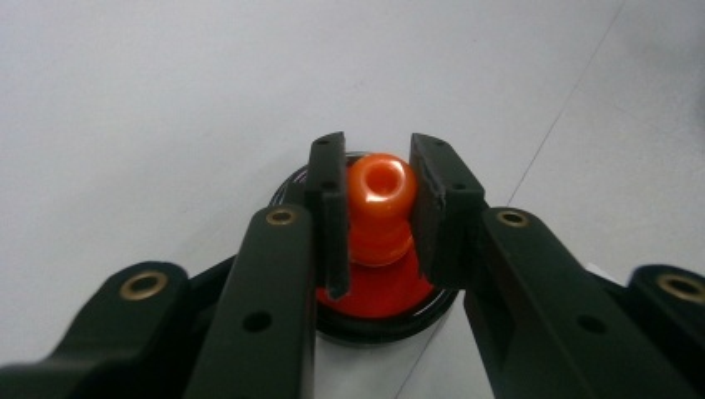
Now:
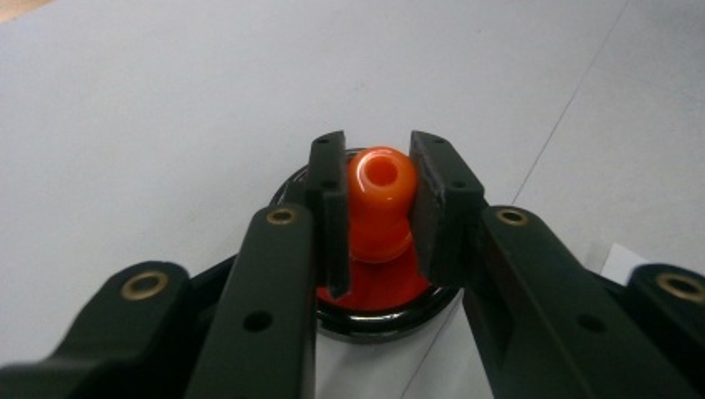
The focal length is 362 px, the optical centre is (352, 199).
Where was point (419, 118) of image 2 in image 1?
[417, 123]
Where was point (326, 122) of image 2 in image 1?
[325, 118]
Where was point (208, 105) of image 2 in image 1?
[200, 86]
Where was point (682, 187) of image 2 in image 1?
[645, 212]
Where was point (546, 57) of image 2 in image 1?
[536, 74]
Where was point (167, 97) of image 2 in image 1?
[153, 72]
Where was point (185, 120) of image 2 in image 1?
[174, 100]
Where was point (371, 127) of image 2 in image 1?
[370, 128]
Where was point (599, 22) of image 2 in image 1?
[584, 45]
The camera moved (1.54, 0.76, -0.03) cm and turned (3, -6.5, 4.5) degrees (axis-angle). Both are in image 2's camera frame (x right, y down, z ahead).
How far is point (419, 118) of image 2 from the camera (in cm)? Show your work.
In image 1: (417, 123)
Lens distortion: small
Corrected for the turn = (417, 123) rotated by (-3, 6.5, -4.5) degrees = (454, 134)
Parallax in x = 454 − 419 = 35 px
Pixels from centre = 454 − 352 = 102 px
Depth = (focal length × move right − pixels from centre × move ahead) ÷ parallax = (362 × 1.54 − 102 × (-0.03)) ÷ 35 = (557.48 − (-3.06)) ÷ 35 = 560.54 ÷ 35 = 16.0 cm
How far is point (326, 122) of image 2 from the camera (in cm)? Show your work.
In image 1: (325, 118)
Lens distortion: small
Corrected for the turn = (325, 118) rotated by (-3, 6.5, -4.5) degrees = (361, 139)
Parallax in x = 361 − 326 = 35 px
Pixels from centre = 361 − 352 = 9 px
Depth = (focal length × move right − pixels from centre × move ahead) ÷ parallax = (362 × 1.54 − 9 × (-0.03)) ÷ 35 = (557.48 − (-0.27)) ÷ 35 = 557.75 ÷ 35 = 15.9 cm
